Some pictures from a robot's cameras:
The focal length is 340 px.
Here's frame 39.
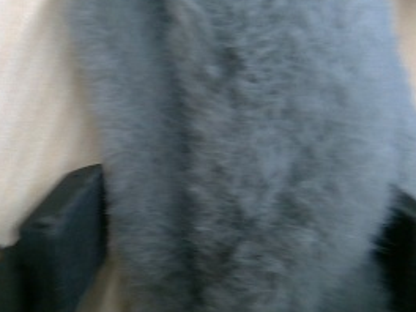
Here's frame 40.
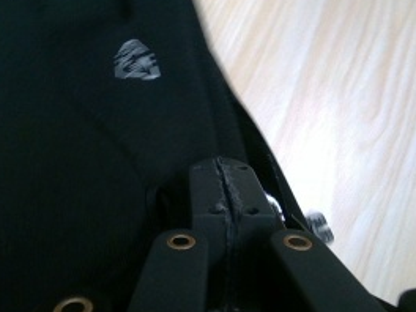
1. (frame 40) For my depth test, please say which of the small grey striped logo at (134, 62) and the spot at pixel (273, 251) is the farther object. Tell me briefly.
The small grey striped logo at (134, 62).
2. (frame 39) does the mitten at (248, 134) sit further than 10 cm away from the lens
No
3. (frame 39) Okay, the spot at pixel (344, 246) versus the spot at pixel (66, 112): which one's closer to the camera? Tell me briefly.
The spot at pixel (344, 246).
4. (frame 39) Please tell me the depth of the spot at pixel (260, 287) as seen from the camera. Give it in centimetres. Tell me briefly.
It's roughly 7.3 cm from the lens.
